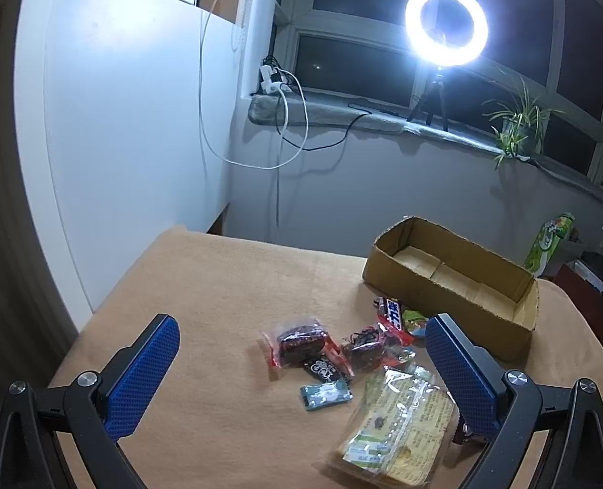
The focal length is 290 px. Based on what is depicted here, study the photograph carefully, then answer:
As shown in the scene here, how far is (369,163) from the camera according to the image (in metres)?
0.784

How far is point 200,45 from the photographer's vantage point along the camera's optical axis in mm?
424

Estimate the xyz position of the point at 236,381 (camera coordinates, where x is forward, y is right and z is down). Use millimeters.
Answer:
(257, -63, 134)

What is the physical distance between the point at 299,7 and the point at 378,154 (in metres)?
1.005

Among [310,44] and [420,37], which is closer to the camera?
[420,37]

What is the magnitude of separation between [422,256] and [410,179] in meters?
0.381

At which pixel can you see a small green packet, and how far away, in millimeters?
(326, 396), 251 millimeters

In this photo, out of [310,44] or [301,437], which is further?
[310,44]

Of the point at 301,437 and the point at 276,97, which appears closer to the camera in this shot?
the point at 301,437

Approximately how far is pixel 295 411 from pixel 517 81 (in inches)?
73.73

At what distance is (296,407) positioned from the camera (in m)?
0.242

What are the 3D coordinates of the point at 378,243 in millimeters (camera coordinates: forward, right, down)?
(411, 111, -1)

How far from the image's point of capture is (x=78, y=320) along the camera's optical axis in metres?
0.256

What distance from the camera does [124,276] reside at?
35.5cm

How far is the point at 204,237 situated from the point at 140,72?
0.908ft

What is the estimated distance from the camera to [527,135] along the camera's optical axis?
61.0 centimetres

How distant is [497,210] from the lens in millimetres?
806

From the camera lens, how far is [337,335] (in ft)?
1.083
